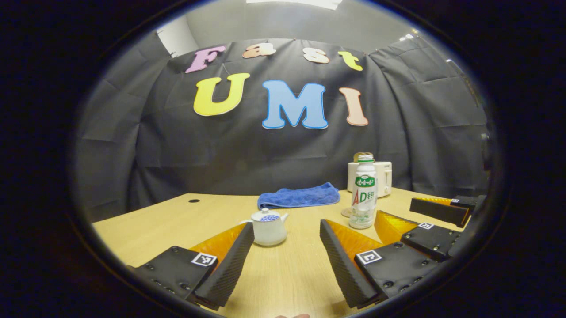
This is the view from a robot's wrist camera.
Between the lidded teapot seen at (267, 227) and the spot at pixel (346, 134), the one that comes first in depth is the lidded teapot seen at (267, 227).
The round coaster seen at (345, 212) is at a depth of forty-two centimetres.
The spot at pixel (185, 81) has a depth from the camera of sixty-four centimetres.
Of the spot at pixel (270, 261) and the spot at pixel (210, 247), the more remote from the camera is the spot at pixel (270, 261).
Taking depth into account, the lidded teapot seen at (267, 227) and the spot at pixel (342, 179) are sixty-two centimetres apart.
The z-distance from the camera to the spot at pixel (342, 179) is seventy-seven centimetres.
